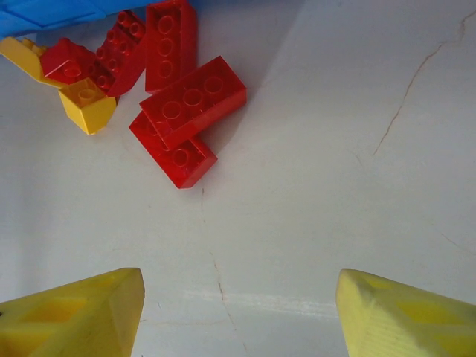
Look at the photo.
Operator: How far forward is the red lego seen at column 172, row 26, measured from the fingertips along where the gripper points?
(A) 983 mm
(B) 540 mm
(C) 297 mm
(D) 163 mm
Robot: D
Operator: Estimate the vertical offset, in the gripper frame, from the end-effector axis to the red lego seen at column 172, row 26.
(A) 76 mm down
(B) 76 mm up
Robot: B
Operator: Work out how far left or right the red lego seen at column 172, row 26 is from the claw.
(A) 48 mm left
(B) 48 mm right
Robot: A
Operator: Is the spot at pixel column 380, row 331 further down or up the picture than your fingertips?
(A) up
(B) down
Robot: B
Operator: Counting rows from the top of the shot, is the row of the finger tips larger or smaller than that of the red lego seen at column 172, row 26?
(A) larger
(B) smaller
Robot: A
